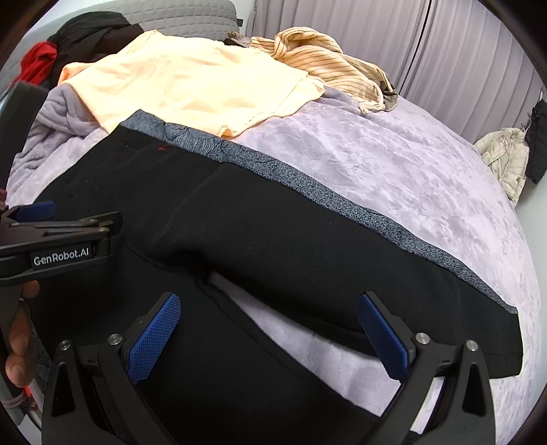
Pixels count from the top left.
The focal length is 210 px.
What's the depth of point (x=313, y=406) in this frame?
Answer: 0.100 m
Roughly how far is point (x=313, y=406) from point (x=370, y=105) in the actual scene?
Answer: 0.743 m
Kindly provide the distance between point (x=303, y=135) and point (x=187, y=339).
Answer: 0.311 m
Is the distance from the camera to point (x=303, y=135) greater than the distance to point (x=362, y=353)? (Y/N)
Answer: Y
